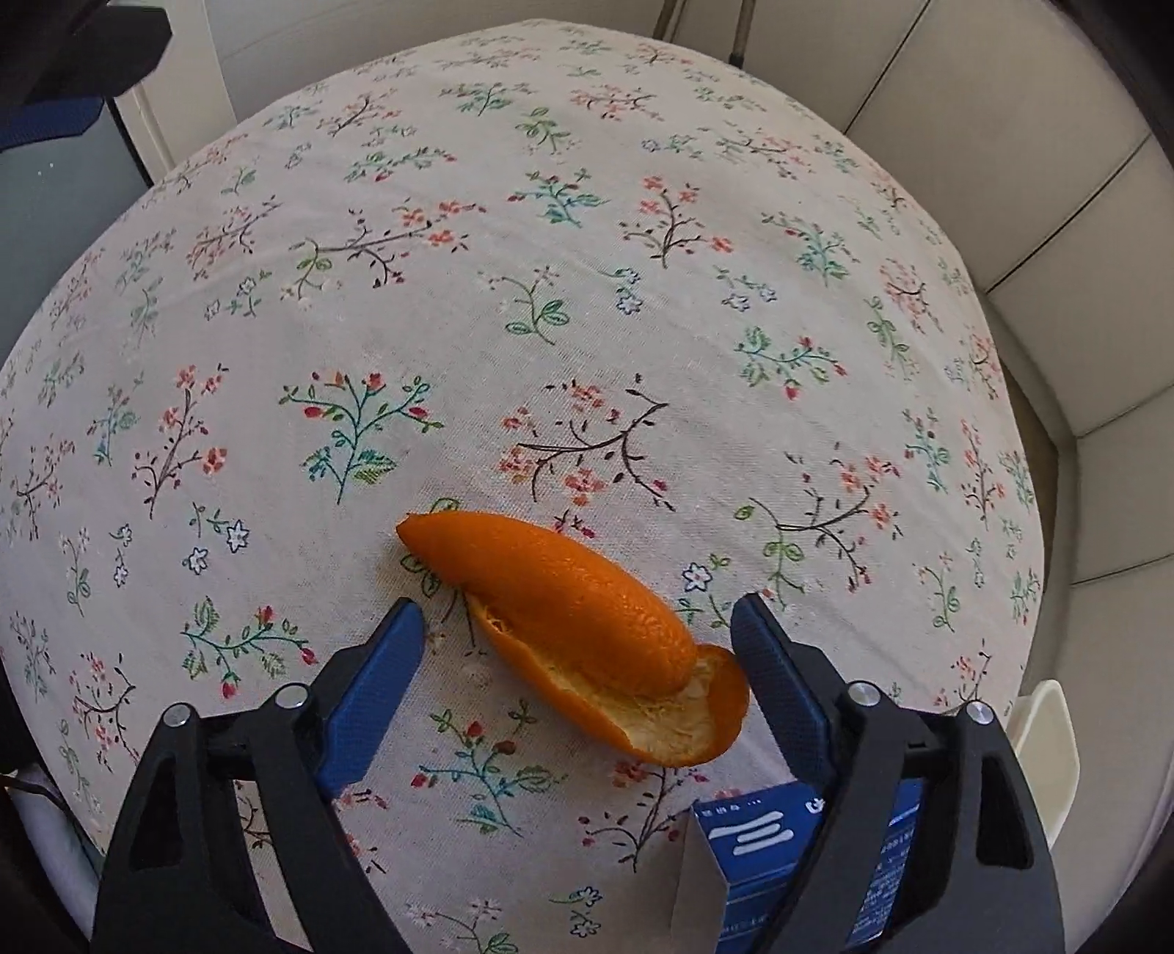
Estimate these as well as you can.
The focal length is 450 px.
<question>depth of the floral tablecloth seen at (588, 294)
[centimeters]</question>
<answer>Around 15.5 centimeters</answer>
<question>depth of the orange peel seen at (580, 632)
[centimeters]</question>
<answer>Around 10.3 centimeters</answer>
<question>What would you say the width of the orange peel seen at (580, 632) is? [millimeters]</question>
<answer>Around 36 millimeters</answer>
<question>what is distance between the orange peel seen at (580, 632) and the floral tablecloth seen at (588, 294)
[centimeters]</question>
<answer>Around 11.6 centimeters</answer>
